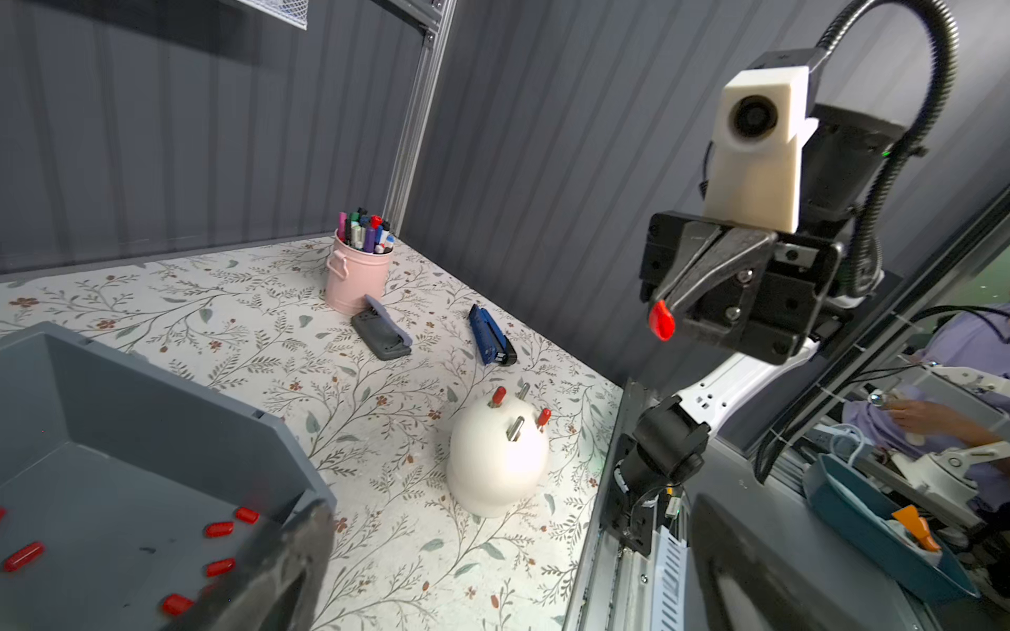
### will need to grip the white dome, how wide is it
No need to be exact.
4 in

